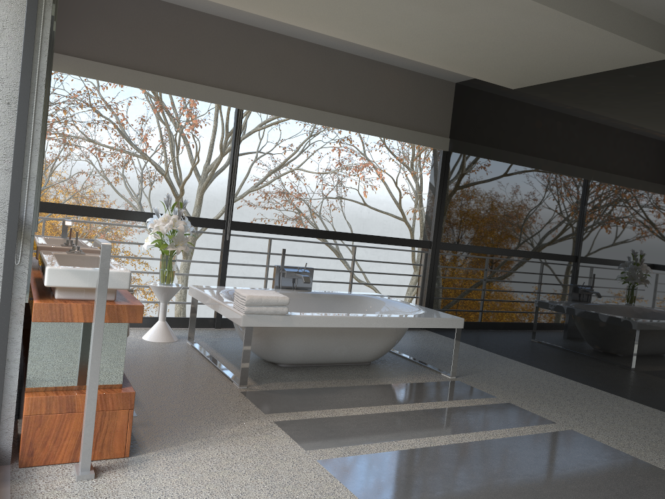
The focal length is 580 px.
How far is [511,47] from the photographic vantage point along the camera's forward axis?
4.80 m

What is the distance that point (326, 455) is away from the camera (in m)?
2.92

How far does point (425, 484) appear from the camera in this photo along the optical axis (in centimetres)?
271

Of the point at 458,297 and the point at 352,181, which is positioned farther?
the point at 352,181

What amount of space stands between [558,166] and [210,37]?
3530 mm

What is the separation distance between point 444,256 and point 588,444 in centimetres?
350

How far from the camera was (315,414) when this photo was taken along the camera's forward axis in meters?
3.51

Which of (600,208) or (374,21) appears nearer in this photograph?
(374,21)

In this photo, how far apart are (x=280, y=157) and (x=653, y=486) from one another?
5.69 metres

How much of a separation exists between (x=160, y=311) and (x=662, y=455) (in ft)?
12.7

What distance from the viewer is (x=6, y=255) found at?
1.27 meters

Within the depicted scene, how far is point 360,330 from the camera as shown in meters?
4.55

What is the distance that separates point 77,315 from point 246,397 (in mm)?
1491

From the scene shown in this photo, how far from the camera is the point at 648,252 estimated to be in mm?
4667

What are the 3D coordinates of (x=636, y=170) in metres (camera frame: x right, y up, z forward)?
(2.54, 0.61, 4.81)

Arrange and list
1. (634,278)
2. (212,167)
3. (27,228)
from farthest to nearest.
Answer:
(212,167) → (634,278) → (27,228)

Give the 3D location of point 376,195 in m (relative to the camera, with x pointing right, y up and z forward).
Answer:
(0.65, 0.70, 8.44)

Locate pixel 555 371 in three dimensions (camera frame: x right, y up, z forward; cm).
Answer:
(207, -119, 535)

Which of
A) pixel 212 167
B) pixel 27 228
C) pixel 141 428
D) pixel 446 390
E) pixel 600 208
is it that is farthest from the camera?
pixel 212 167

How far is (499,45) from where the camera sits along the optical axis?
4.77 meters

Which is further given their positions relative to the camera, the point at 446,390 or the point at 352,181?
the point at 352,181

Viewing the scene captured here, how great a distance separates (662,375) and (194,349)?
147 inches

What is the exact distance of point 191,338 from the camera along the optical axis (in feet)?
16.5
